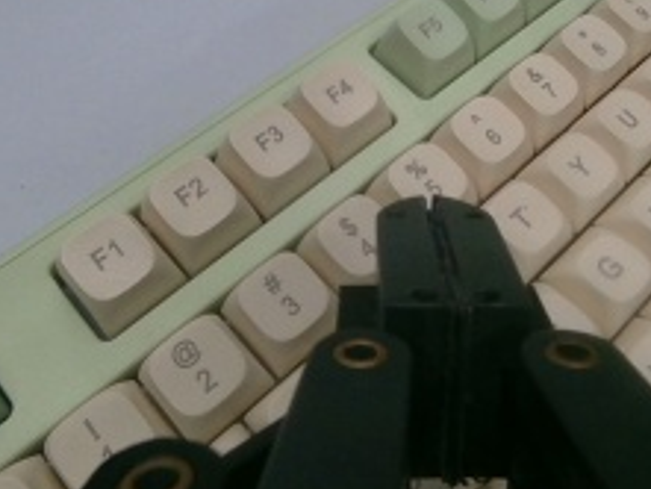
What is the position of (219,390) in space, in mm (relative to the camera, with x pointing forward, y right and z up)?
(112, -18, -25)

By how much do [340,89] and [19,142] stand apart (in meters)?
0.10

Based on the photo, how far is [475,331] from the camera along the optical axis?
0.07m

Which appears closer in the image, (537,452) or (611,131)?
(537,452)

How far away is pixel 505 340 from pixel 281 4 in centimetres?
16.1

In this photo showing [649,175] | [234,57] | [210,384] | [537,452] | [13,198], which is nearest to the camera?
[537,452]

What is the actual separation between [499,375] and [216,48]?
15.2 centimetres

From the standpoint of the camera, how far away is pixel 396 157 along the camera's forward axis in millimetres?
140

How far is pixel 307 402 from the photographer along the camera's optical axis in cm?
6.3

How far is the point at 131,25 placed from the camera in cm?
20.0

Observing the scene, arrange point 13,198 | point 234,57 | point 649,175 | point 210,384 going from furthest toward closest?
point 234,57 → point 13,198 → point 649,175 → point 210,384

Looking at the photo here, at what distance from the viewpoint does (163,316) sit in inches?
4.85

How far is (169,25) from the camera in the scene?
0.20 meters

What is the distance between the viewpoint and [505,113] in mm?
136

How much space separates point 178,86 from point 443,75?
8.2 cm

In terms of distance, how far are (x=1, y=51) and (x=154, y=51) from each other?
4.6 centimetres

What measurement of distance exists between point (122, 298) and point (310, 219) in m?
0.04

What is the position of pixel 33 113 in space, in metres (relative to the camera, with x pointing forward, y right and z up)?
(0.185, -0.082, 0.037)

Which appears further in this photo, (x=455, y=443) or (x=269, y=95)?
(x=269, y=95)

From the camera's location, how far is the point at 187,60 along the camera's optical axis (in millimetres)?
193

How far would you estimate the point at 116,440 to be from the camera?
0.353ft

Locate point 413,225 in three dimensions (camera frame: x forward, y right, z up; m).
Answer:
(0.087, 0.012, 0.003)

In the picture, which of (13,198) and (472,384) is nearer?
(472,384)
